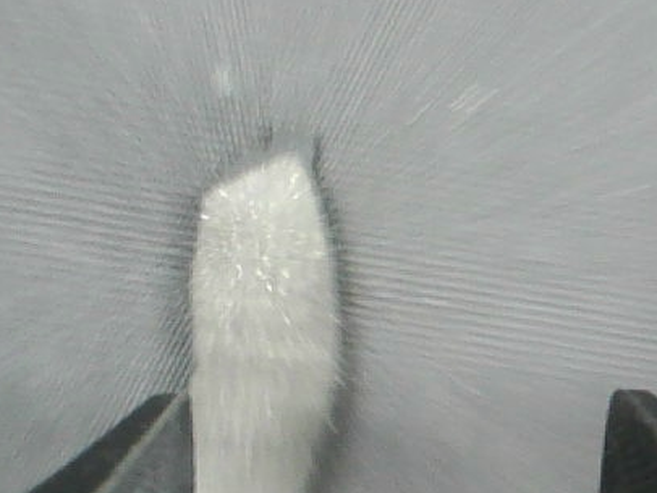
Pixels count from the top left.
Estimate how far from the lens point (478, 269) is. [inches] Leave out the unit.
8.2
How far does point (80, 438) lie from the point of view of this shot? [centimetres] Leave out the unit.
21.5
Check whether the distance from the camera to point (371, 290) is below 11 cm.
no
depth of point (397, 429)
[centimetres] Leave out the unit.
21.0
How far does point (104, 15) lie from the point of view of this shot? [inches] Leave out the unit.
8.3
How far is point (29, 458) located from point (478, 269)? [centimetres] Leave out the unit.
12.7
